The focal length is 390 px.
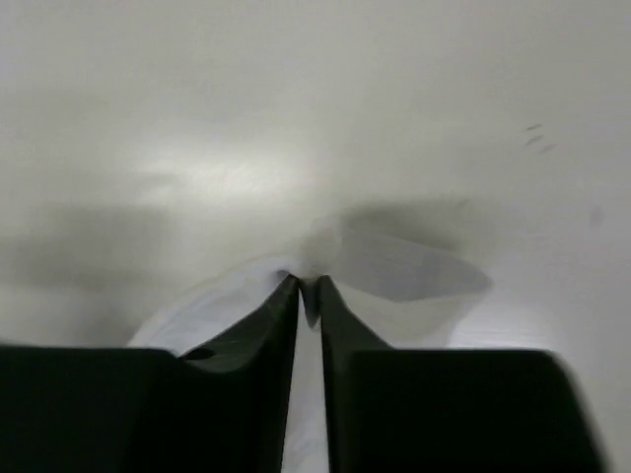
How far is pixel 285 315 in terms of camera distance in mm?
109

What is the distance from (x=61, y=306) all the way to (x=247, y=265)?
0.210m

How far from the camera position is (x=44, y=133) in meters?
0.377

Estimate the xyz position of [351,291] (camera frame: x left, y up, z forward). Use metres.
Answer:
(-0.024, -0.051, 0.345)

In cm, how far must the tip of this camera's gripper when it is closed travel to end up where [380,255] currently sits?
19.5

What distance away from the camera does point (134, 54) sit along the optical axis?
35.7 centimetres

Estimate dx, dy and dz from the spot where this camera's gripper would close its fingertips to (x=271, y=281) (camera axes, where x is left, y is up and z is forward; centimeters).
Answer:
(4.2, -2.5, 20.6)

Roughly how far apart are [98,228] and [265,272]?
180mm

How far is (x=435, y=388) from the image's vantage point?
0.032 meters

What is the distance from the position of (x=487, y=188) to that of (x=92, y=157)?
14.90 inches

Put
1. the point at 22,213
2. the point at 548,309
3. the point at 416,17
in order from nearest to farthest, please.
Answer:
the point at 416,17
the point at 548,309
the point at 22,213

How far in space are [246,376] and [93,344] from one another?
0.427m

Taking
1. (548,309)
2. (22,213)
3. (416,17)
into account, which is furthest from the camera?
(22,213)

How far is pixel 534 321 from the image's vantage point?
14.28 inches

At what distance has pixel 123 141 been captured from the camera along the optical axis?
1.219ft

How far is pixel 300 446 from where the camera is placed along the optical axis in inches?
14.87

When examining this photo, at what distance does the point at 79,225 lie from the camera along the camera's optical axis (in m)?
0.388

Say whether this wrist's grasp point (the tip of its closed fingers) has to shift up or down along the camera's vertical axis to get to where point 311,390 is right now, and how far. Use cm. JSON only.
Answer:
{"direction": "down", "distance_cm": 12.5}

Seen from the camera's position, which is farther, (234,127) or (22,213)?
(22,213)

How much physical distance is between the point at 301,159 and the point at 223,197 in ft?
0.274

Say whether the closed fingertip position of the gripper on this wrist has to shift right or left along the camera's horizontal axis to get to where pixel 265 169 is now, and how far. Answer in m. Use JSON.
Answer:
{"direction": "left", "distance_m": 0.049}

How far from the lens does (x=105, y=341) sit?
1.324 ft

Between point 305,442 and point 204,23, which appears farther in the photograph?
point 305,442

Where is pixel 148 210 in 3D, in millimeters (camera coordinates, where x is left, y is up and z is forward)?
(173, 23, 379)

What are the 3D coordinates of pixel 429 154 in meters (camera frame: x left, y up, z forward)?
(-0.095, 0.072, 0.349)

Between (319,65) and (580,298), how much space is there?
0.321 metres
